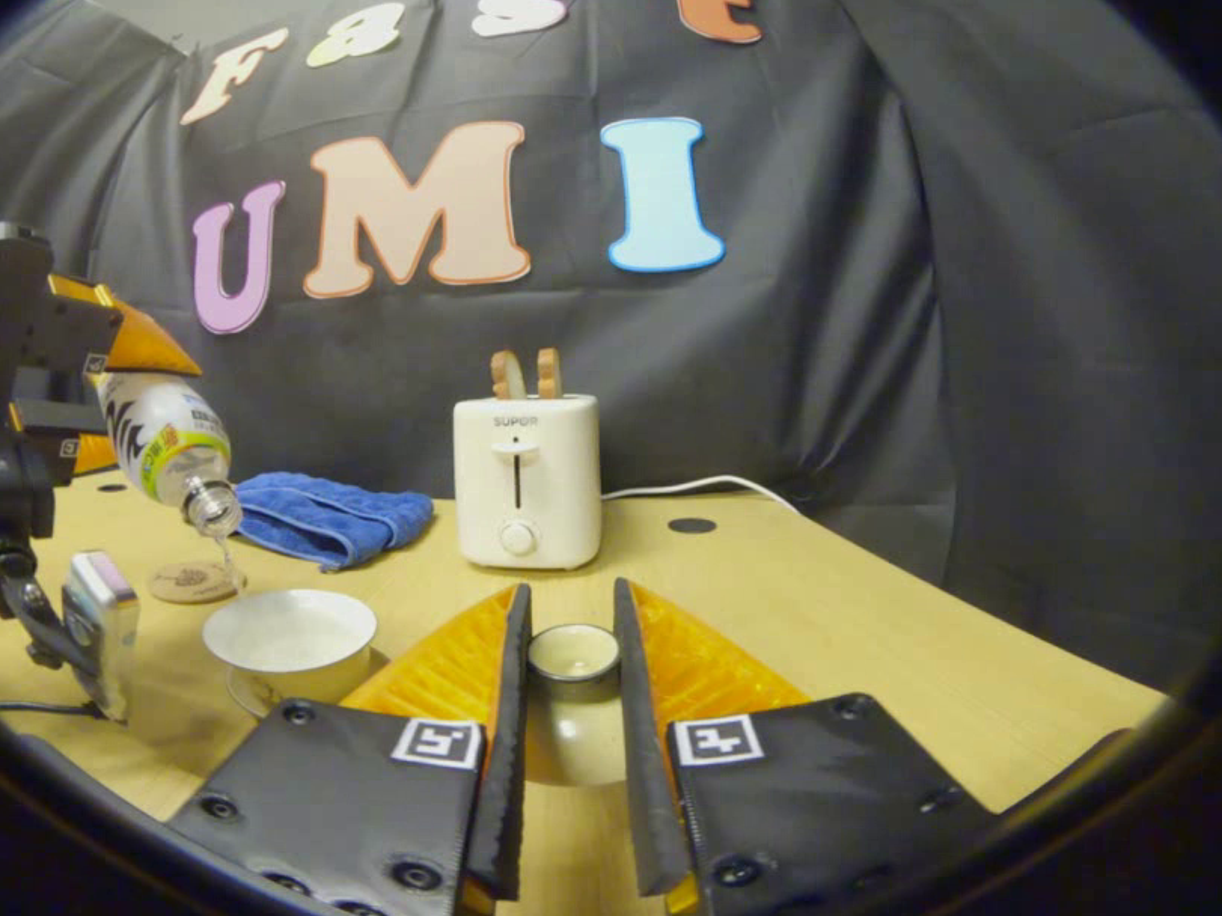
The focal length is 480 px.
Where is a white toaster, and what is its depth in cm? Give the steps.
Position in the image: (525, 479)
Opposite edges: (456, 484), (599, 481)
Size in the image = sqrt((599 - 456)^2 + (484 - 481)^2) = 143 px
Actual size: about 13.4 cm
Depth = focal length * actual size / size in the image = 480 * 13.4 / 143 = 45.0 cm
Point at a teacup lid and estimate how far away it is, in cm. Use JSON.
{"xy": [573, 707], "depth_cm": 10.6}
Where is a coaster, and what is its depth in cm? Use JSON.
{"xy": [192, 580], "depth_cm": 30.3}
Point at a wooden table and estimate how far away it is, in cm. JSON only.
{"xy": [817, 609], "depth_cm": 30.3}
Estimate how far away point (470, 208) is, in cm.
72.3
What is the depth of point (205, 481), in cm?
19.6
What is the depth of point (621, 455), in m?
0.73
